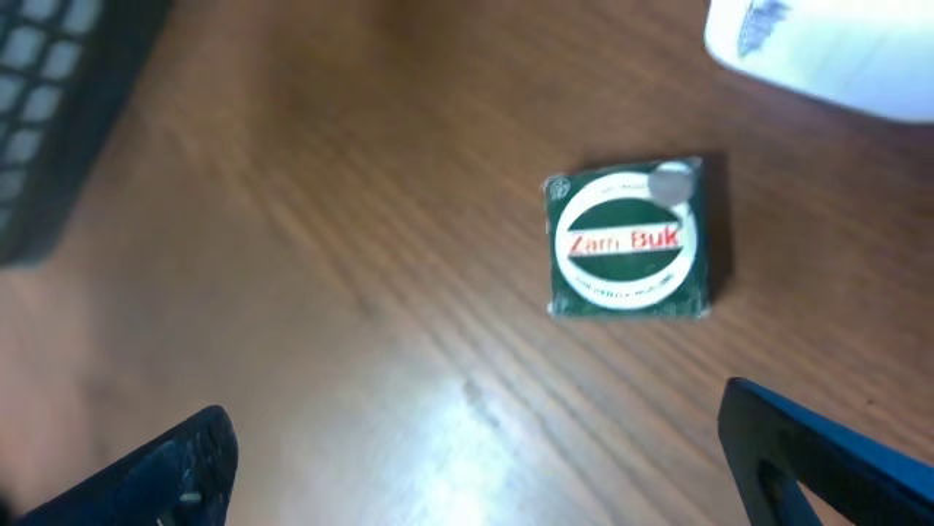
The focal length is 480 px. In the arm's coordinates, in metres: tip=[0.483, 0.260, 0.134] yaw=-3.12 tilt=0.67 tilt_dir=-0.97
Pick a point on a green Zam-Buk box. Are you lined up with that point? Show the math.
Green Zam-Buk box: pixel (629, 240)
Going straight down, the gripper lands at: (580, 367)
Gap right in the picture ≈ 0.026 m
Gap up in the picture ≈ 0.055 m
Picture right, in the arm's axes = (cos(yaw), sin(yaw)) = (cos(-3.12), sin(-3.12)) = (-1.000, -0.022)
Picture up, in the arm's axes = (-sin(yaw), cos(yaw)) = (0.022, -1.000)
Move = gap right × picture right + gap up × picture up = 0.026 × (-1.000, -0.022) + 0.055 × (0.022, -1.000) = (-0.025, -0.056) m
Goal = tip + move = (0.483, 0.260) + (-0.025, -0.056) = (0.458, 0.204) m
Length of the move = √((-0.025)² + (-0.056)²) = 0.061 m
Lined up (within 0.02 m)? 0.061 ≥ 0.02, so no
